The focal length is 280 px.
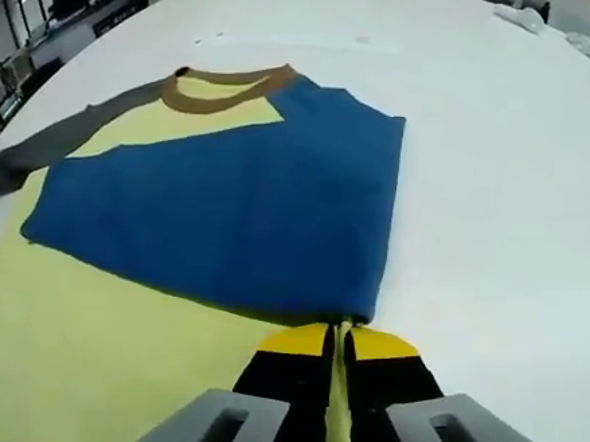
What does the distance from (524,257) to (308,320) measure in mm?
130

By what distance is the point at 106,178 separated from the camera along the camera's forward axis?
0.187 meters

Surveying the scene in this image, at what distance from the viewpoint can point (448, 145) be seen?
0.179 meters

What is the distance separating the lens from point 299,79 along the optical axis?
227mm

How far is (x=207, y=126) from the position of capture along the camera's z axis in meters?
0.206

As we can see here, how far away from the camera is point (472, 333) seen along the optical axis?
0.111 metres

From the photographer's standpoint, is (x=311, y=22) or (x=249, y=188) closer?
(x=249, y=188)

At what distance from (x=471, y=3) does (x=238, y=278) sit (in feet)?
2.672

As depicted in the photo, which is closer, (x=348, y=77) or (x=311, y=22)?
(x=348, y=77)

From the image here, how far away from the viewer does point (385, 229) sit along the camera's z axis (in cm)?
14.0

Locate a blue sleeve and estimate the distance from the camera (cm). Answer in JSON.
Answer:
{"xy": [238, 208], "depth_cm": 15.8}

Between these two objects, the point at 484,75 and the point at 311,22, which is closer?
the point at 484,75

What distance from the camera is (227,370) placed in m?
0.116

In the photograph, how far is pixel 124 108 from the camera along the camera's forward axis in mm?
243

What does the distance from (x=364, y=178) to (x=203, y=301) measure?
11.0 centimetres

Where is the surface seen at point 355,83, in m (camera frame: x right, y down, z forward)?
(0.052, -0.122, 0.229)

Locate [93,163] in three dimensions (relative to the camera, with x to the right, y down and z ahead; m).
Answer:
(-0.180, -0.045, 0.200)

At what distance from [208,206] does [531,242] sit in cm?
19.8
